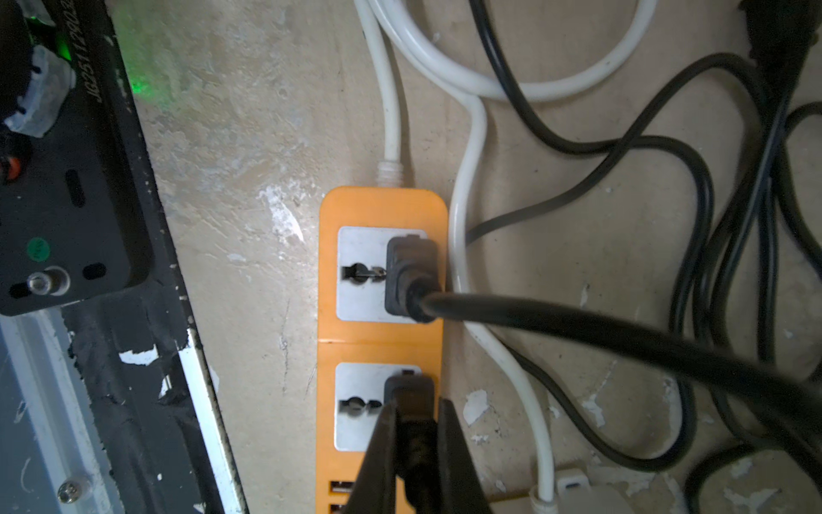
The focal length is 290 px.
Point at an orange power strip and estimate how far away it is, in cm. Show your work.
Location: (389, 347)
Opposite edges: (318, 350), (441, 352)
Apparent span = sqrt((441 - 318)^2 + (352 - 350)^2) = 123 px
Actual span: about 4.8 cm
Distance from the camera = focal length * actual span / apparent span = 290 * 4.8 / 123 = 11.3 cm
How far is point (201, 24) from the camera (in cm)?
13.2
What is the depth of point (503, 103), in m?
0.133
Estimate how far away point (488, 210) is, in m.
0.137
